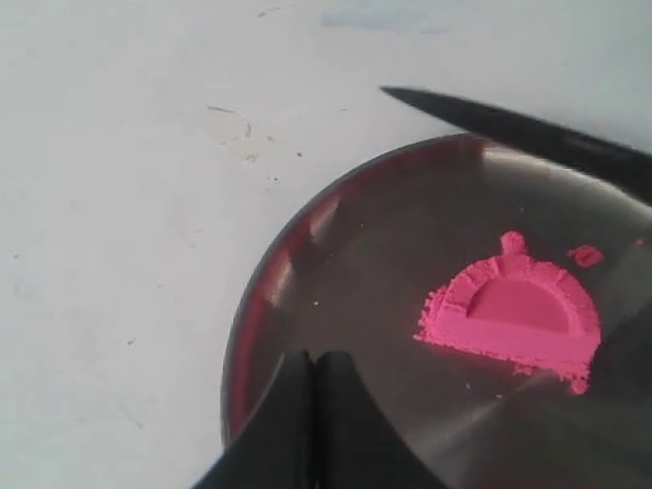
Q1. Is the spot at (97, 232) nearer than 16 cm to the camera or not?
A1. nope

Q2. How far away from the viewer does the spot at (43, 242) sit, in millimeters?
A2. about 337 mm

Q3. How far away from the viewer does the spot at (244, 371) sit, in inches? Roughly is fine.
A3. about 11 in

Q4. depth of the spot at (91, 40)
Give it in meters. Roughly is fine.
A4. about 0.40 m

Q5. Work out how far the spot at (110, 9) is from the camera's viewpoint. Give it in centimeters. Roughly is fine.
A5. about 41 cm

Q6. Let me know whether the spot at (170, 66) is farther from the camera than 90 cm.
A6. nope

